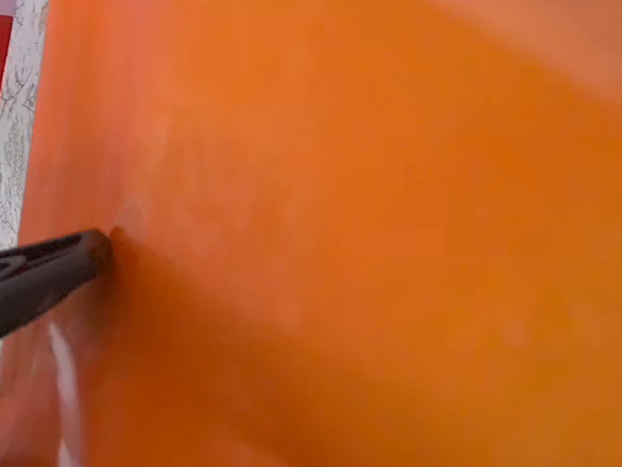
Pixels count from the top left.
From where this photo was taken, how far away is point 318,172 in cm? 6.8
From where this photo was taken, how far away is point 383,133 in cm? 6.5
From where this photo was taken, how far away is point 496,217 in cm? 6.0
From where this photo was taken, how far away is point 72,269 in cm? 8.7
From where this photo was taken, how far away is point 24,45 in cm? 43.8
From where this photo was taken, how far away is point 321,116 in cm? 6.9
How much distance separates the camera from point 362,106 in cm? 6.6
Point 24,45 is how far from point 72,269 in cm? 41.4
